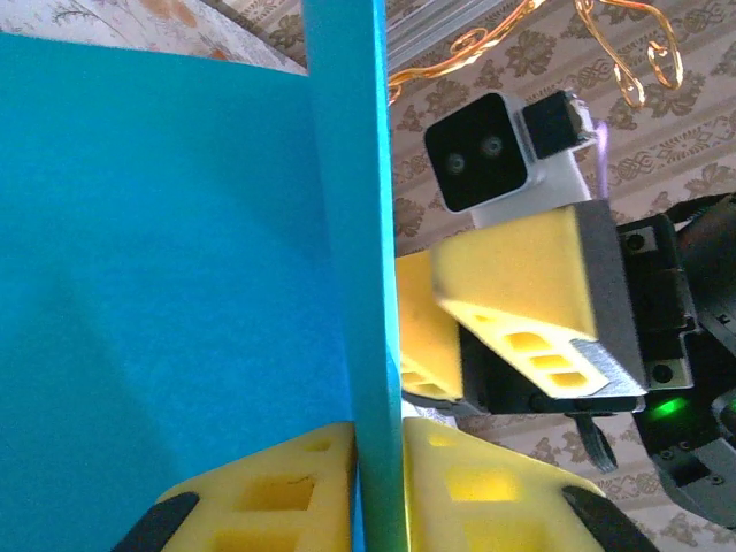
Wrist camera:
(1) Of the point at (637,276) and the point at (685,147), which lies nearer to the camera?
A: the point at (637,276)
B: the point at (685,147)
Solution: A
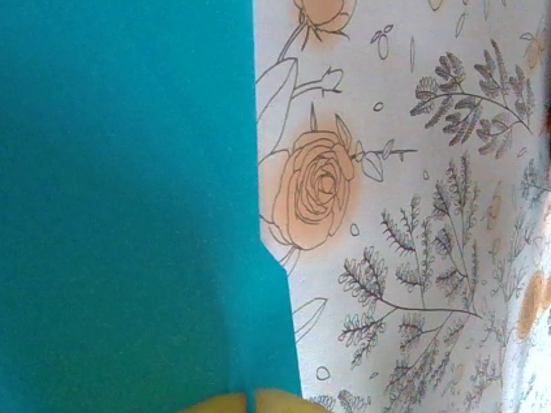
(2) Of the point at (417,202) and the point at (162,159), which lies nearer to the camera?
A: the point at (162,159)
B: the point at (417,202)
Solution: A
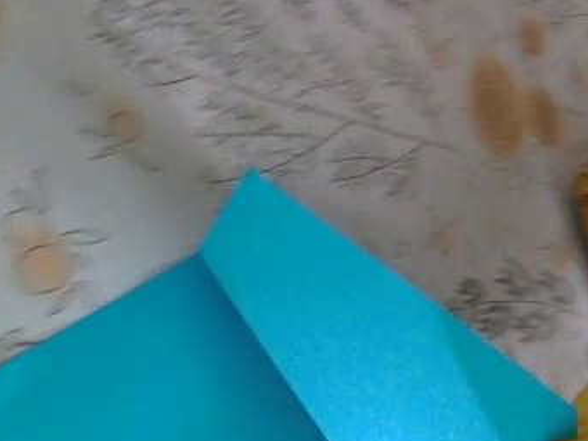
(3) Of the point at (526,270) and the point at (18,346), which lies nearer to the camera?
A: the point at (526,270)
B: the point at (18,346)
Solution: B
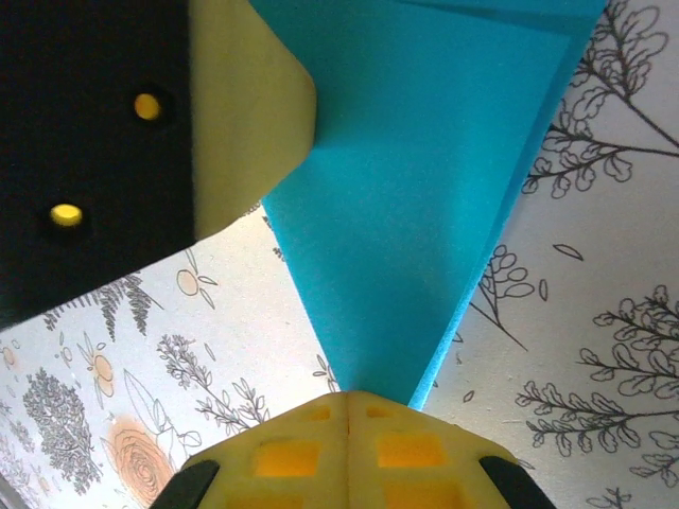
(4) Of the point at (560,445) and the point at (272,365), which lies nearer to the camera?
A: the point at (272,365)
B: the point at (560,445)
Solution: B
